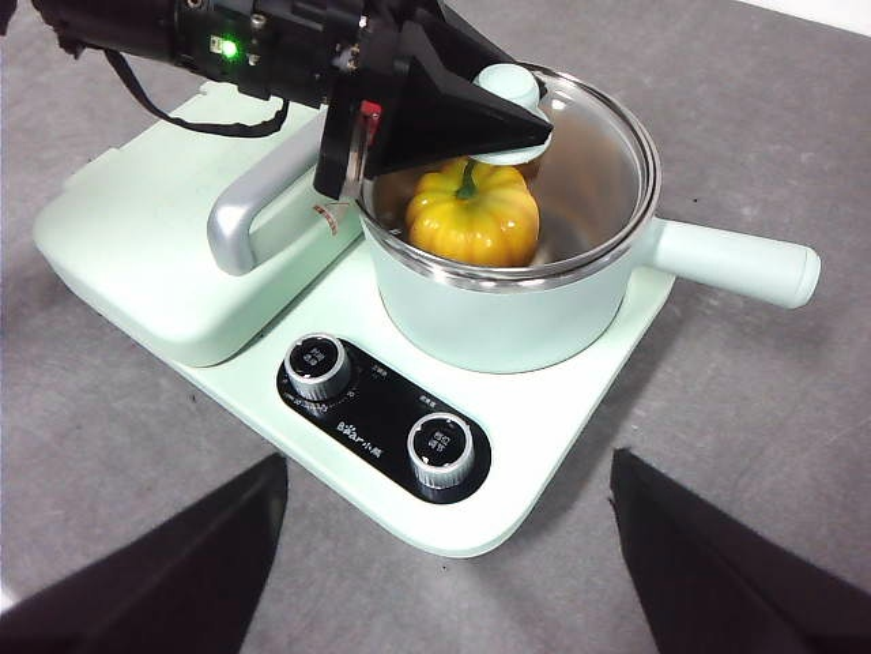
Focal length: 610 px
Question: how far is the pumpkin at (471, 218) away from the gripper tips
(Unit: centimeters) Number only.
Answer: 24.2

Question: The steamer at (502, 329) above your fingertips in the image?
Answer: Yes

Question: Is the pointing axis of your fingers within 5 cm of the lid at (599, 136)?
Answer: No

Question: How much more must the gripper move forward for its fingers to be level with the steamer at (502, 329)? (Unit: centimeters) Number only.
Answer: 18.4

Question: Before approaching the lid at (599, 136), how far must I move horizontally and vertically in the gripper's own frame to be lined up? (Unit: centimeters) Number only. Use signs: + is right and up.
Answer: 8.3, 4.6

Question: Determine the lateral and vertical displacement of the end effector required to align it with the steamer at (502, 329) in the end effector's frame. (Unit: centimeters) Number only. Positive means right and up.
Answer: 2.8, -4.2

